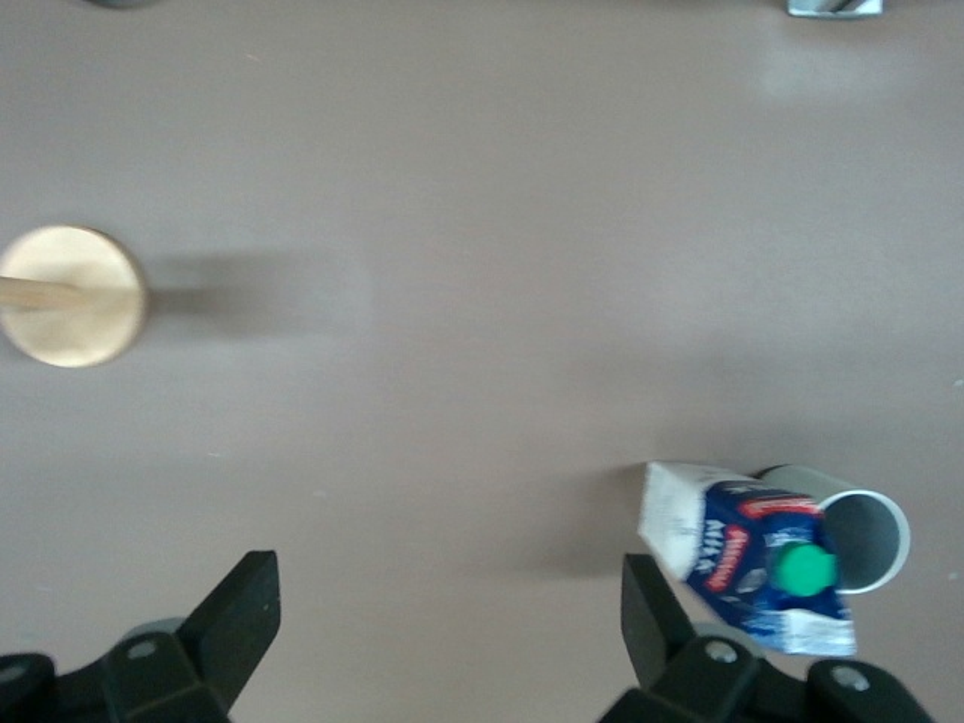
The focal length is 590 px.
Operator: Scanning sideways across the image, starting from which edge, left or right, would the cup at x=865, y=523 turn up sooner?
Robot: Right
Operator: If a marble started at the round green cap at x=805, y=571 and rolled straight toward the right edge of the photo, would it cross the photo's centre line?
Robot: No
